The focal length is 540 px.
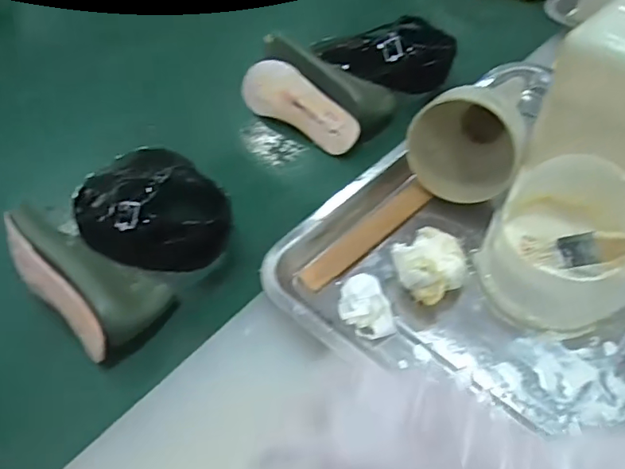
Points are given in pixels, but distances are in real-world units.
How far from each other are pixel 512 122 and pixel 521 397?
19.9cm

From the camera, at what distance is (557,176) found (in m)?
0.38

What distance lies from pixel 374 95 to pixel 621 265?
1.131ft

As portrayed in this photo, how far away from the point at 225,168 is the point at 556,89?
1.197 ft

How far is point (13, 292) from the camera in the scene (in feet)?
1.63

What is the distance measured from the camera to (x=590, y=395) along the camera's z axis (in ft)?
1.16

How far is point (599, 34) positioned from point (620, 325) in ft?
0.67

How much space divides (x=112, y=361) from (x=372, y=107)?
378mm

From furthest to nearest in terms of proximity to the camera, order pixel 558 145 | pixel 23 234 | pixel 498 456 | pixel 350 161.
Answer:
pixel 350 161, pixel 23 234, pixel 558 145, pixel 498 456

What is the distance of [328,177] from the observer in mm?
579

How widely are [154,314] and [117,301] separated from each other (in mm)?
34

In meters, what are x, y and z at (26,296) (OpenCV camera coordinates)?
(-0.263, 0.057, 0.492)

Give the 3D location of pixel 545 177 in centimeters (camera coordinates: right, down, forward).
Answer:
(16.8, -4.1, 38.8)

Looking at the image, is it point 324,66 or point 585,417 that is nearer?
point 585,417

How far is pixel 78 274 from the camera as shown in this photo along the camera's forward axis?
433 millimetres

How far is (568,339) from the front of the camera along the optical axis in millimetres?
378

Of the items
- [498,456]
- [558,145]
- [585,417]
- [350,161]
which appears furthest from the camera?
[350,161]

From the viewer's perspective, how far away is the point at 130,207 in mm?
444

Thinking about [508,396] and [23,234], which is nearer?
[508,396]

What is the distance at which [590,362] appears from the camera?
0.37m

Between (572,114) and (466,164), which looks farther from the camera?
(466,164)

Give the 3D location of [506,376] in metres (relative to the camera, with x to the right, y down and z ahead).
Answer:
(0.133, 0.097, 0.366)

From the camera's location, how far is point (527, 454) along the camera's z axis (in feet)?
0.70
